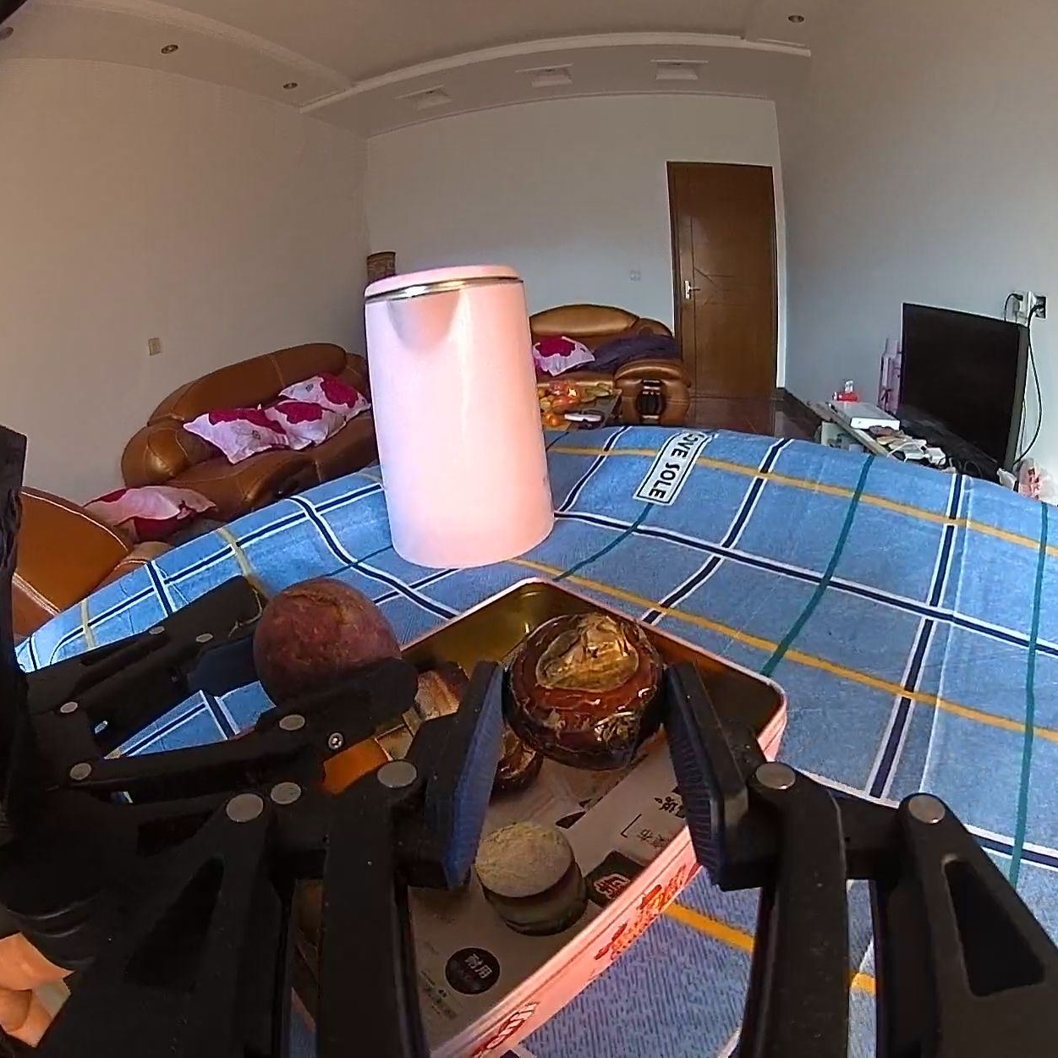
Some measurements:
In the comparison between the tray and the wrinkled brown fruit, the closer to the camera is the wrinkled brown fruit.
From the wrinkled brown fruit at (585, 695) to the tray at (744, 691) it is 12 cm.
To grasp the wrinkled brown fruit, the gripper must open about 3 cm.
